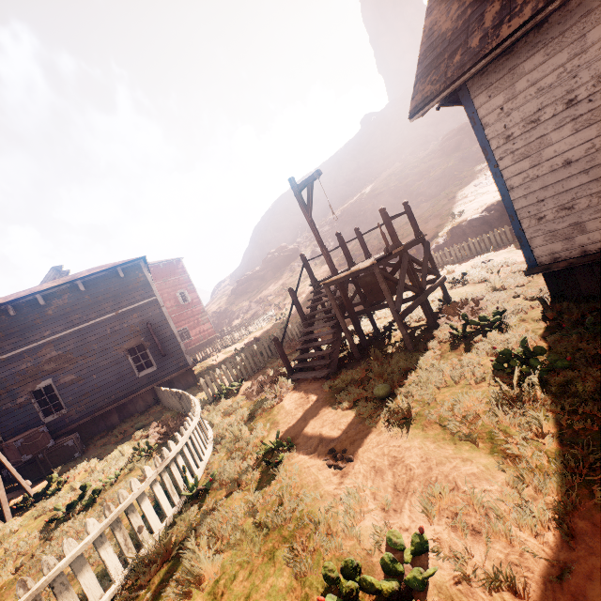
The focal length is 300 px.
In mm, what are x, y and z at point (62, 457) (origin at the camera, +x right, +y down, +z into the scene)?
(-9259, 6118, 11688)

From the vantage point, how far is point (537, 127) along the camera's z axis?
17.7ft

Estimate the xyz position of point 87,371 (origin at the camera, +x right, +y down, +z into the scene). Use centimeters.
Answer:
(-1000, 333, 1412)

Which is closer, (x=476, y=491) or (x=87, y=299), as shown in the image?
(x=476, y=491)

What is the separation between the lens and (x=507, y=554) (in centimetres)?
246

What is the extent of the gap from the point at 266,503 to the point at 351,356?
17.2ft

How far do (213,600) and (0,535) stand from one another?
8.02m

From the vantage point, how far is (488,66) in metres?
5.58

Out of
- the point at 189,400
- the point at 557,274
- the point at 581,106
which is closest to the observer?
the point at 581,106

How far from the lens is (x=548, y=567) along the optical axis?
7.41 feet

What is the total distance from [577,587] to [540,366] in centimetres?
287

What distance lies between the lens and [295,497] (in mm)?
4078

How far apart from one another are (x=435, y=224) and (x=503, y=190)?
19979 millimetres

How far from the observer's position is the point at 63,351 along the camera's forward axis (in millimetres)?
13852

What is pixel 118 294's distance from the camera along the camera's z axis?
15.0m

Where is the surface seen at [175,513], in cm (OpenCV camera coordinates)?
(-206, 350, 495)

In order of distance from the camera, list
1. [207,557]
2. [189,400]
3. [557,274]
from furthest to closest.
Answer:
[189,400], [557,274], [207,557]

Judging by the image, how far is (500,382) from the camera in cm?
425

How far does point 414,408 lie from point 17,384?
16.5m

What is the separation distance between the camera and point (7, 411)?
12852 millimetres

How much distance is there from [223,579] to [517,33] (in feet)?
28.6

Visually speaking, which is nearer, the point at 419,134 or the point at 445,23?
the point at 445,23
